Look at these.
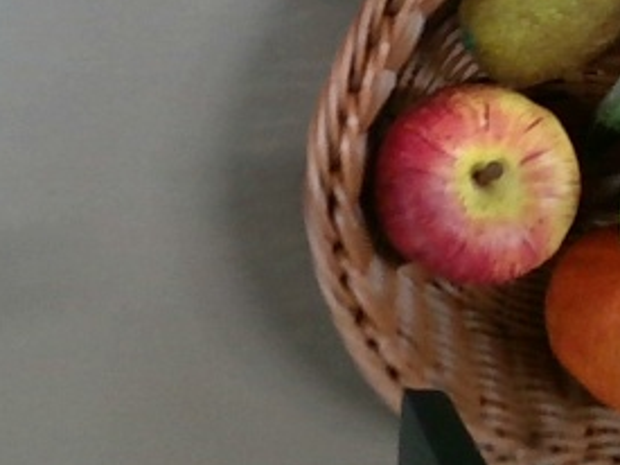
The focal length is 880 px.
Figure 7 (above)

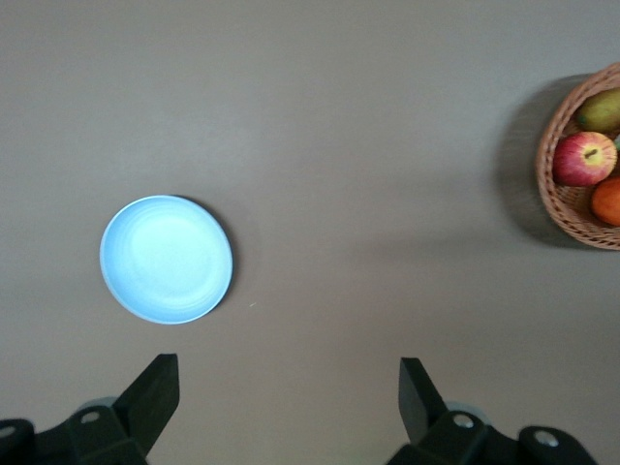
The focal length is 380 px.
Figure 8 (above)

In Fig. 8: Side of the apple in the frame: right.
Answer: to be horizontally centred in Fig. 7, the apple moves left.
